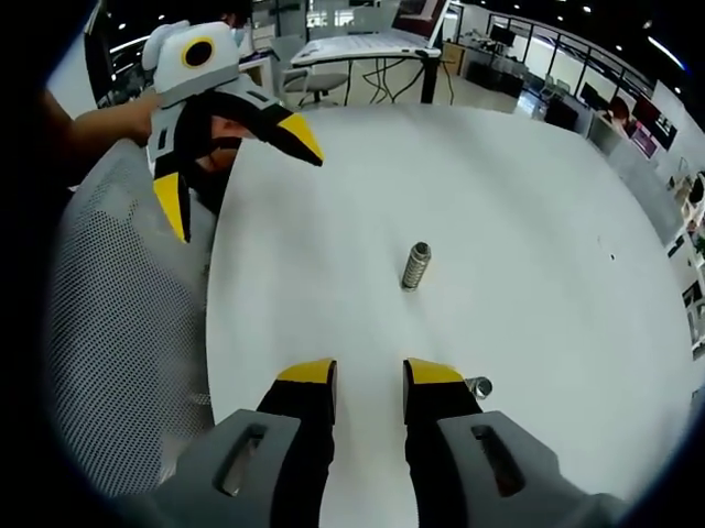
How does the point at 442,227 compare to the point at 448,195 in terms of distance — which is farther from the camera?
the point at 448,195

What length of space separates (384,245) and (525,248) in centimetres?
17.6

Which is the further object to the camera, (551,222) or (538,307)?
(551,222)

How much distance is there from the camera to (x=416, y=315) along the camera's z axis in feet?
0.63

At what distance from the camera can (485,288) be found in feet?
0.67

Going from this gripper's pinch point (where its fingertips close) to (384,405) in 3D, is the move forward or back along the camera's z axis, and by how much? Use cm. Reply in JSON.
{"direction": "forward", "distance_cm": 2.6}

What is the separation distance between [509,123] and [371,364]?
644 mm

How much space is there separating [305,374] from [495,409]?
16.5 centimetres

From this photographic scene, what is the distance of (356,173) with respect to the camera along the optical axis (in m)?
0.29

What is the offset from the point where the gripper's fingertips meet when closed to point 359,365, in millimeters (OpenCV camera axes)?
(-5, 22, 44)

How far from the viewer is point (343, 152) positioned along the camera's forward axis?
0.32m

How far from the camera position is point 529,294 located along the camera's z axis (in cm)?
19.9

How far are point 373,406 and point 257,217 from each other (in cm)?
23.3

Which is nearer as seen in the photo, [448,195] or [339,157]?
[448,195]

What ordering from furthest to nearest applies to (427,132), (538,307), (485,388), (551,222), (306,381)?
1. (427,132)
2. (551,222)
3. (538,307)
4. (485,388)
5. (306,381)

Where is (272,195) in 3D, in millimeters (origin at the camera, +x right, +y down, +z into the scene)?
(-113, -81, 274)

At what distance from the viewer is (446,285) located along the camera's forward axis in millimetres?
207

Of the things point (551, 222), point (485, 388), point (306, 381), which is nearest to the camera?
point (306, 381)

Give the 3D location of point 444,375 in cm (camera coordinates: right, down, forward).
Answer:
(3.4, 4.8, 8.3)

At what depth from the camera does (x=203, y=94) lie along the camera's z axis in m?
0.12

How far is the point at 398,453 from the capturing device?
129mm

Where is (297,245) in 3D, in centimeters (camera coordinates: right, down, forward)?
(-6.5, -1.3, 23.1)

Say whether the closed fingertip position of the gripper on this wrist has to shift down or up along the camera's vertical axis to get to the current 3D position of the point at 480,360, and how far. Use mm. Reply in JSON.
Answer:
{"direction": "down", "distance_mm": 26}

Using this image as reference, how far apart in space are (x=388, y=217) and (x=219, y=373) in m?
0.23

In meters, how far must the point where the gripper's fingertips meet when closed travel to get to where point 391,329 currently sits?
0.06

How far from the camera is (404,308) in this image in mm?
196

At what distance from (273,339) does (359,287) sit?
0.290ft
